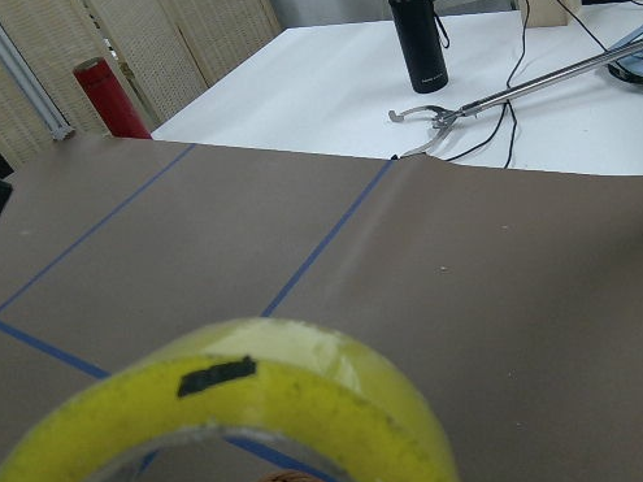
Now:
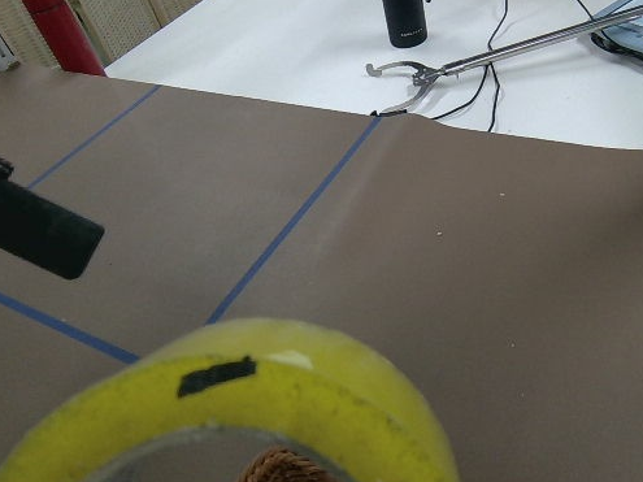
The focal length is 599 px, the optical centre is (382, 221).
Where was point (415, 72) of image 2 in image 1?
[434, 115]
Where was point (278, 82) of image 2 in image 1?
[308, 134]
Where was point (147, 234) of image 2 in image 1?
[175, 282]
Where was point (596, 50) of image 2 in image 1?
[614, 81]
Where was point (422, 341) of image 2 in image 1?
[423, 373]
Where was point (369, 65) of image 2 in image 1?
[392, 112]
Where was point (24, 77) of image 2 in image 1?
[78, 144]
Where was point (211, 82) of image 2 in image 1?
[246, 138]
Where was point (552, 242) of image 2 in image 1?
[553, 271]
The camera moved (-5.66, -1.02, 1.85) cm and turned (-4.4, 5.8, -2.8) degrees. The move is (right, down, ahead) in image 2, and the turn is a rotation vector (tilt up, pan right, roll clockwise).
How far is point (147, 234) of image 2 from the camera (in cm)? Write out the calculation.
Same point in image 1: (175, 282)
Lens distortion: small
Without the rotation = (175, 282) rotated by (4.4, -5.8, 2.8) degrees = (104, 225)
Parallax in x = 104 - 147 = -43 px
Pixels from centre = 104 - 382 = -278 px
Depth = (focal length * move right - pixels from centre * move ahead) / parallax = (599 * (-5.66) - (-278) * 1.85) / (-43) = (-3390.34 - (-514.3)) / (-43) = -2876.04 / (-43) = 66.9 cm
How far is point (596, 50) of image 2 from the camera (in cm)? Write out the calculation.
Same point in image 1: (614, 81)
Lens distortion: small
Without the rotation = (614, 81) rotated by (4.4, -5.8, 2.8) degrees = (558, 47)
Parallax in x = 558 - 596 = -38 px
Pixels from centre = 558 - 382 = 176 px
Depth = (focal length * move right - pixels from centre * move ahead) / parallax = (599 * (-5.66) - 176 * 1.85) / (-38) = (-3390.34 - 325.6) / (-38) = -3715.94 / (-38) = 97.8 cm
